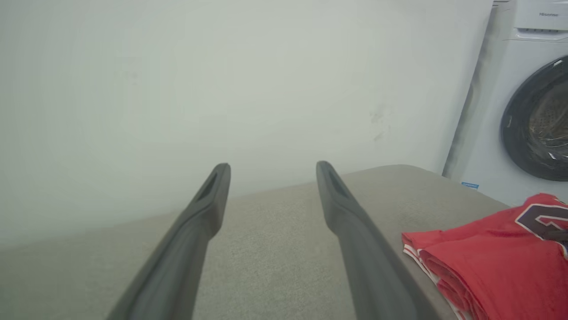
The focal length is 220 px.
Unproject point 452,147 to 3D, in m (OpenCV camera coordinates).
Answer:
(0.837, -0.024, 1.057)

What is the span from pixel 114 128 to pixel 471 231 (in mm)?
694

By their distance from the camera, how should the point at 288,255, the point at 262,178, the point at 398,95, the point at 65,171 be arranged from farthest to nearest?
the point at 398,95, the point at 262,178, the point at 65,171, the point at 288,255

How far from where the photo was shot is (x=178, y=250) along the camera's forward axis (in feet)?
0.20

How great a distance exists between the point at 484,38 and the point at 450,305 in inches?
44.21

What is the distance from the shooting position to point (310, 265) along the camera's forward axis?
0.29 m

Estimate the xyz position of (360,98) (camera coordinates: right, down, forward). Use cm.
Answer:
(25.7, -18.0, 72.7)

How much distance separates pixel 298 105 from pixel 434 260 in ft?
1.60

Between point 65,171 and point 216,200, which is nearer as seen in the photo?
point 216,200

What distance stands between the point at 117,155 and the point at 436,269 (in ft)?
2.10

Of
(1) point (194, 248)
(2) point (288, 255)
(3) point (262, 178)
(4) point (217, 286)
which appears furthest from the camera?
(3) point (262, 178)

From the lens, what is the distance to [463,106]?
0.98m

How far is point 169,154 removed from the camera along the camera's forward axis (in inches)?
21.28

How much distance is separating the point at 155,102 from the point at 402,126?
845 millimetres

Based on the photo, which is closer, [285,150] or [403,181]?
[403,181]

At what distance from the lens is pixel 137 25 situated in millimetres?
436

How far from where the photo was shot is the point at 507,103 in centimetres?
87.5

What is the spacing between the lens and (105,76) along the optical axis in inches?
17.35

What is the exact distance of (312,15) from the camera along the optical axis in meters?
0.57

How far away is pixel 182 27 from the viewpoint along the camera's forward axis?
18.42 inches

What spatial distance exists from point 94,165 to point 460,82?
1.31 metres

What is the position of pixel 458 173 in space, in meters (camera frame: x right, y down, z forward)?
(0.856, 0.104, 1.042)

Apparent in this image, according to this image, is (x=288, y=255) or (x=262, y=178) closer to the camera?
(x=288, y=255)
